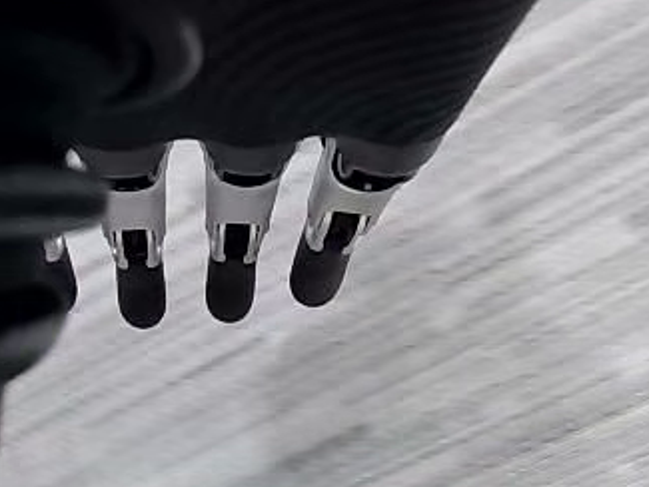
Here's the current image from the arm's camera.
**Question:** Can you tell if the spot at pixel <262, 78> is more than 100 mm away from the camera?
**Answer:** no

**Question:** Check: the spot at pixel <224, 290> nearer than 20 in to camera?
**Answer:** yes

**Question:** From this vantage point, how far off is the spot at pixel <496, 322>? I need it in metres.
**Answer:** 0.555 m

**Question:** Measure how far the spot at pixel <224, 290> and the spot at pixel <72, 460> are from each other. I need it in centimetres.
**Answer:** 49.3 cm

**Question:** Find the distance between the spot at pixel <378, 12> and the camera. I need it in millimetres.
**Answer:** 67 mm

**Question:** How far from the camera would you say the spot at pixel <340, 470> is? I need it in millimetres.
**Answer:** 534 mm

